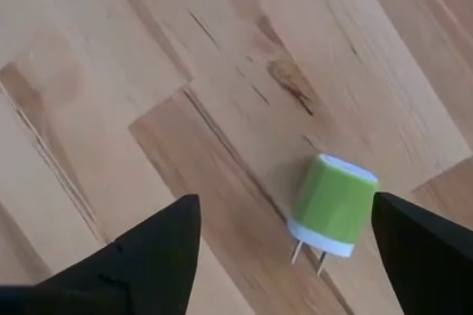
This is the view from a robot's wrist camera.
Must the end effector translate rightward to align with the green charger?
yep
distance camera the green charger
I need it in inches. Roughly is fine. Don't use digits.
six inches
